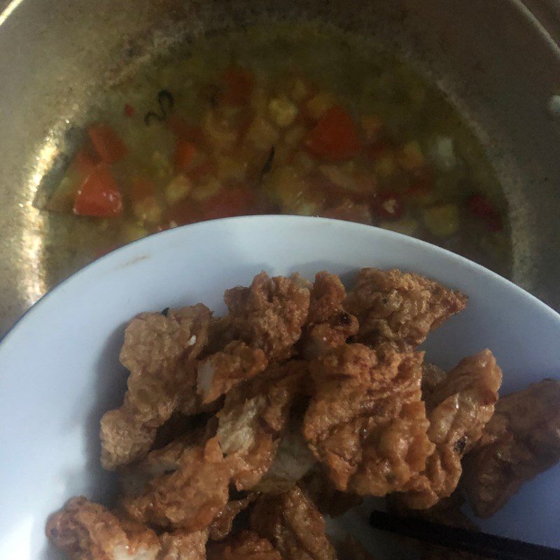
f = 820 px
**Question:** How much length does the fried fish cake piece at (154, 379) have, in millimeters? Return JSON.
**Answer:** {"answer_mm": 60}

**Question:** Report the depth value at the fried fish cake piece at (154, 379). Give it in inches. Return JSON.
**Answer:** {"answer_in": 10.8}

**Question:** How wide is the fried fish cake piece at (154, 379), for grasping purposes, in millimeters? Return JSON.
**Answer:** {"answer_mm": 29}

